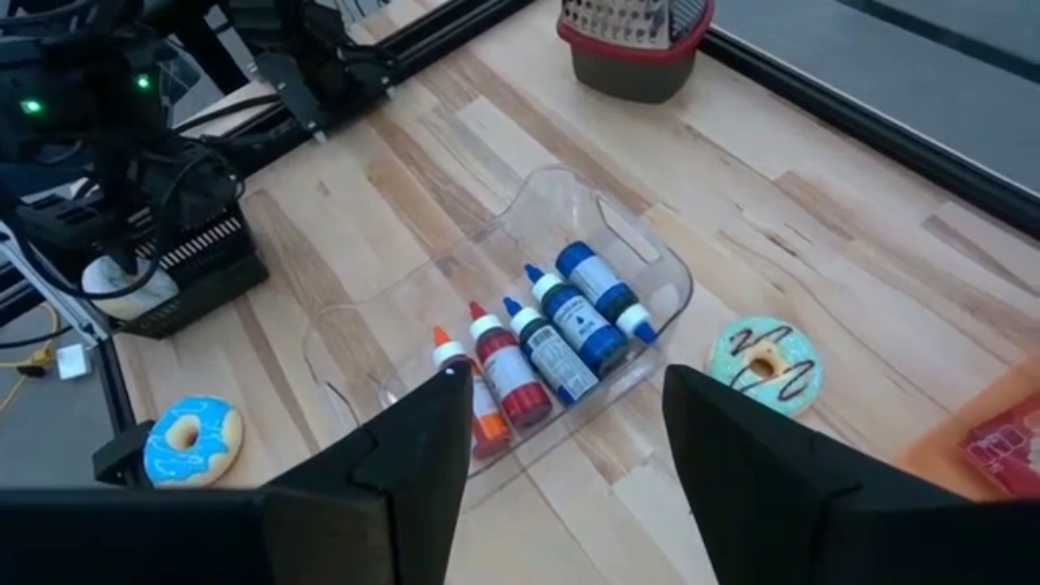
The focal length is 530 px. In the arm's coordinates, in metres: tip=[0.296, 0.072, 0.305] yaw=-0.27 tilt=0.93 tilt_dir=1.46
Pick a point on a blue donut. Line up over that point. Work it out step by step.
Blue donut: at (764, 359)
Going straight down, the gripper lands at: (627, 550)
Offset right in the image ~ 0.117 m
Offset up in the image ~ 0.129 m
Image right, in the arm's axes = (cos(yaw), sin(yaw)) = (cos(-0.27), sin(-0.27)) = (0.964, -0.267)
Image up, in the arm's axes = (-sin(yaw), cos(yaw)) = (0.267, 0.964)
Move = offset right * image right + offset up * image up = 0.117 * (0.964, -0.267) + 0.129 * (0.267, 0.964) = (0.147, 0.093) m
Goal = tip + move = (0.296, 0.072) + (0.147, 0.093) = (0.443, 0.165) m
Distance to move = sqrt(0.147**2 + 0.093**2) = 0.174 m
Already lined up (within 0.02 m)? 0.174 >= 0.02, so no
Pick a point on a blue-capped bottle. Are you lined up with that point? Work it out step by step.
Blue-capped bottle: at (582, 267)
Going straight down, the gripper lands at: (627, 550)
Offset right in the image ~ -0.016 m
Offset up in the image ~ 0.221 m
Image right, in the arm's axes = (cos(yaw), sin(yaw)) = (cos(-0.27), sin(-0.27)) = (0.964, -0.267)
Image up, in the arm's axes = (-sin(yaw), cos(yaw)) = (0.267, 0.964)
Move = offset right * image right + offset up * image up = -0.016 * (0.964, -0.267) + 0.221 * (0.267, 0.964) = (0.044, 0.217) m
Goal = tip + move = (0.296, 0.072) + (0.044, 0.217) = (0.340, 0.289) m
Distance to move = sqrt(0.044**2 + 0.217**2) = 0.221 m
Lined up (within 0.02 m)? 0.221 >= 0.02, so no
